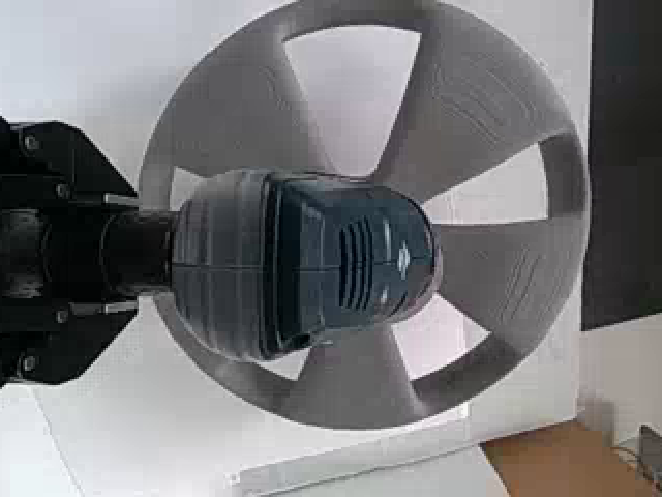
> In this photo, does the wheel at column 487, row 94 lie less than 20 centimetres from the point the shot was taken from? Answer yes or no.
no
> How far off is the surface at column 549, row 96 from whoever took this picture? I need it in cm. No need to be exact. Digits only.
26
